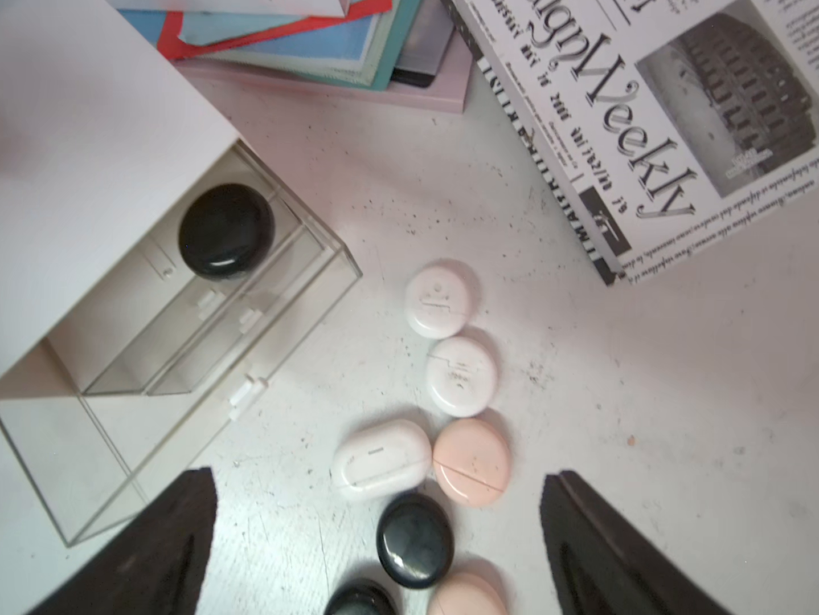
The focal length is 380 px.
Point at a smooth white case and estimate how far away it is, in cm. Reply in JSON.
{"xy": [383, 460], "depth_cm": 24.7}
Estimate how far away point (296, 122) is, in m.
0.34
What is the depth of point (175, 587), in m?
0.08
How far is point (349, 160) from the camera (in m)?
0.33
